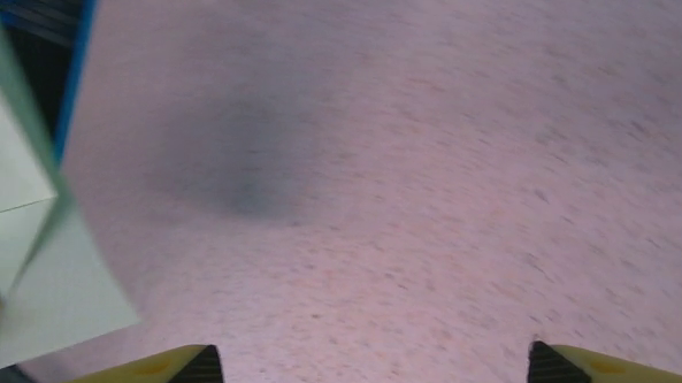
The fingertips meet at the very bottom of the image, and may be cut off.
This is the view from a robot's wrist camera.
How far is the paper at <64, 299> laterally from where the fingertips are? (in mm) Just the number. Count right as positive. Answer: -164
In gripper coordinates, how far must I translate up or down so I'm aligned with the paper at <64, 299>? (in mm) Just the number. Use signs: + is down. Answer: 80
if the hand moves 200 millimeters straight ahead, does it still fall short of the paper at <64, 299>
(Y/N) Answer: N
